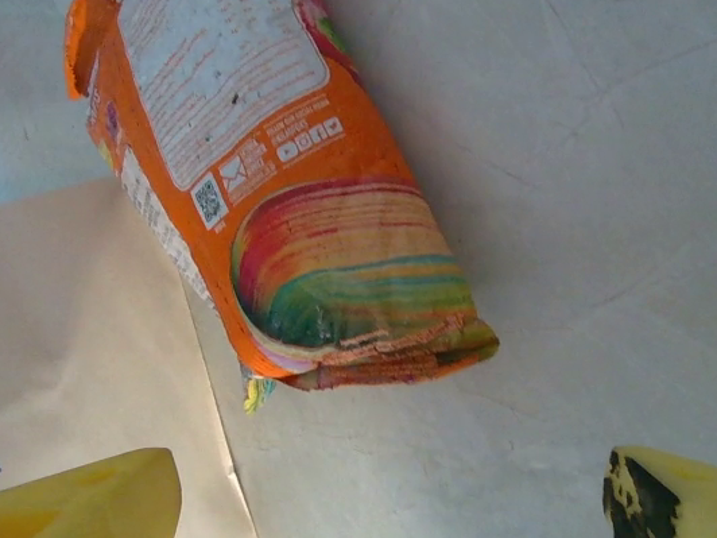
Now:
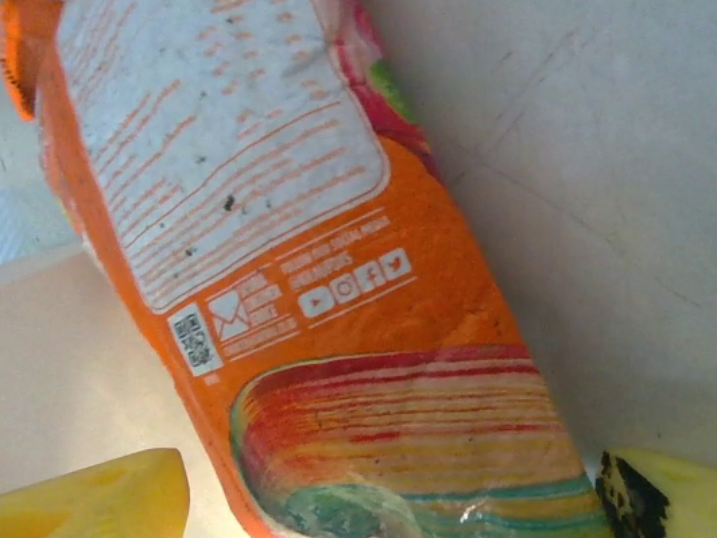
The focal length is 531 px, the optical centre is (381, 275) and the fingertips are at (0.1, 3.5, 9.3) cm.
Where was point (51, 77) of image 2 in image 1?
[112, 46]
